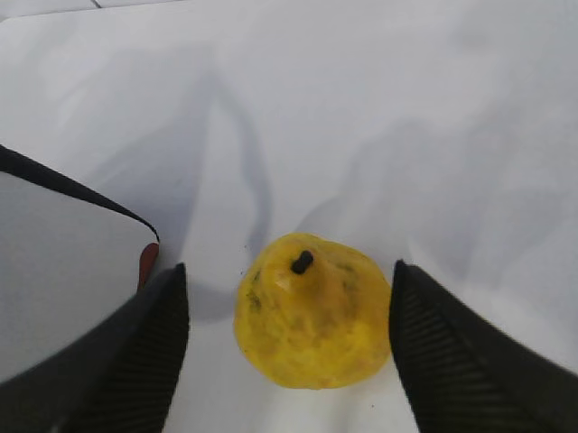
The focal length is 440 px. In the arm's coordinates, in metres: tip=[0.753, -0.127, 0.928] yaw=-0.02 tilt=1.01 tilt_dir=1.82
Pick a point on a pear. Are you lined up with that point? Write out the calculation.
Pear: pixel (312, 311)
Spot straight below the gripper: (344, 338)
Error right in the image ~ -0.006 m
Error up in the image ~ 0.007 m
Image right, in the arm's axes = (cos(yaw), sin(yaw)) = (cos(-0.02), sin(-0.02)) = (1.000, -0.020)
Image up, in the arm's axes = (-sin(yaw), cos(yaw)) = (0.020, 1.000)
Move = error right * image right + error up * image up = -0.006 * (1.000, -0.020) + 0.007 * (0.020, 1.000) = (-0.006, 0.007) m
Target = tip + move = (0.753, -0.127) + (-0.006, 0.007) = (0.747, -0.120) m
Length of the move = sqrt((-0.006)**2 + 0.007**2) = 0.009 m
Lined up (within 0.02 m)? 0.009 < 0.02, so yes
